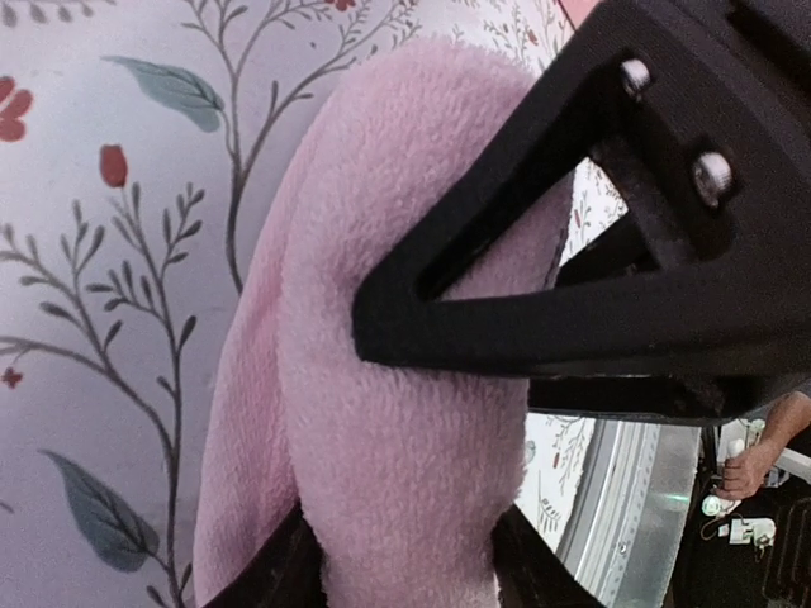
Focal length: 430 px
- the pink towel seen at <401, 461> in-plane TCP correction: 0.0 in left and 1.1 in up
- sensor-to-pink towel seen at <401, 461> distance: 3.0 in
